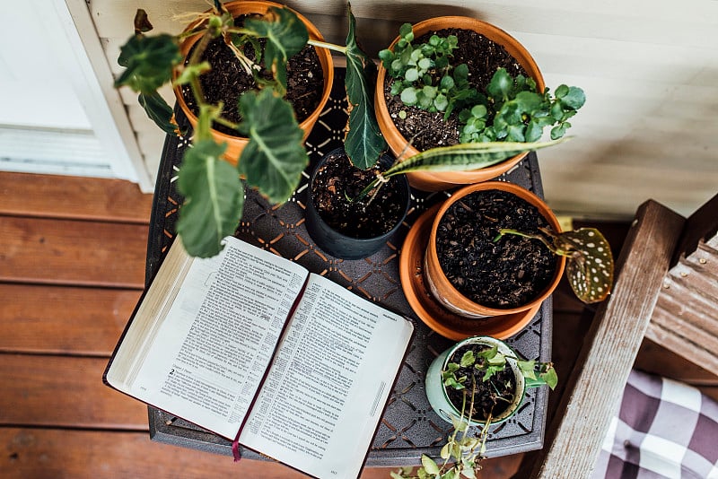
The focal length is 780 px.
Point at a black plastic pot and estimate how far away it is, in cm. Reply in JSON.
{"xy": [340, 239], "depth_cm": 81.0}
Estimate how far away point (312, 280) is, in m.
0.878
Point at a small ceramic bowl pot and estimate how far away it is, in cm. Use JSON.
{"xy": [441, 389], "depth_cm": 82.6}
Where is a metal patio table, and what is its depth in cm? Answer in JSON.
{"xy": [365, 280], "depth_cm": 91.1}
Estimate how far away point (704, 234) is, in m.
0.934
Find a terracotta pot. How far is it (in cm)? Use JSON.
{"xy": [410, 151], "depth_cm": 78.9}
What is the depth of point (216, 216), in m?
0.641
